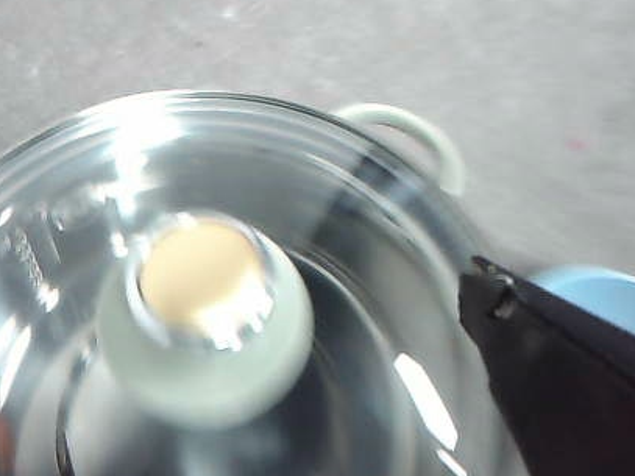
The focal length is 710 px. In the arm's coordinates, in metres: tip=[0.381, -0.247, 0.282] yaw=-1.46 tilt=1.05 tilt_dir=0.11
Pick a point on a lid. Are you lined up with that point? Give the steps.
Lid: at (342, 397)
Where the gripper would land if lowered straight down: below the picture
Offset right in the picture ≈ 0.053 m
Offset up in the picture ≈ 0.061 m
Picture right, in the arm's axes = (cos(yaw), sin(yaw)) = (cos(-1.46), sin(-1.46)) = (0.111, -0.994)
Picture up, in the arm's axes = (-sin(yaw), cos(yaw)) = (0.994, 0.111)
Move = offset right × picture right + offset up × picture up = 0.053 × (0.111, -0.994) + 0.061 × (0.994, 0.111) = (0.067, -0.046) m
New position = tip + move = (0.381, -0.247) + (0.067, -0.046) = (0.448, -0.293) m
Distance to move = √(0.067² + (-0.046)²) = 0.081 m
Lined up (within 0.02 m)? 0.081 ≥ 0.02, so no
